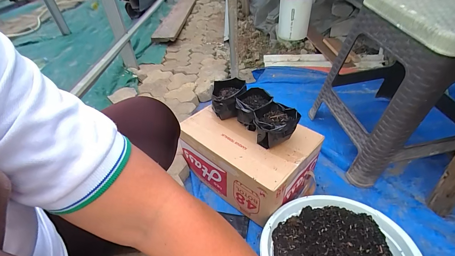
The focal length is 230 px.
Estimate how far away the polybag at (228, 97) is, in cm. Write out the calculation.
Opposite edges: (229, 79), (229, 118)
Real span ~ 12.6 cm
Span in the image = 118 - 79 = 39 px
Depth = focal length * real span / span in the image = 230 * 12.6 / 39 = 74.3 cm
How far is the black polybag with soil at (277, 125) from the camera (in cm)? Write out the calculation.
Opposite edges: (253, 120), (299, 120)
Real span ~ 12.5 cm
Span in the image = 299 - 253 = 46 px
Depth = focal length * real span / span in the image = 230 * 12.5 / 46 = 62.5 cm
